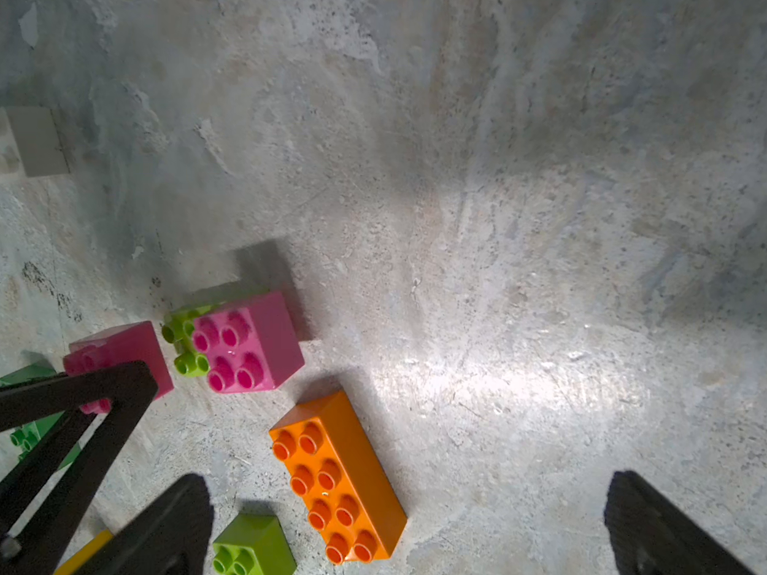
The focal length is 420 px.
How far from the tips of my gripper is the orange brick at 323,447, in inches? I estimate 3.3 inches.
left or right of the gripper, the pink brick at 245,337? It's left for the pink brick at 245,337.
If the gripper moves 1 inch in the direction it points, is it still short of the pink brick at 245,337, or not? yes
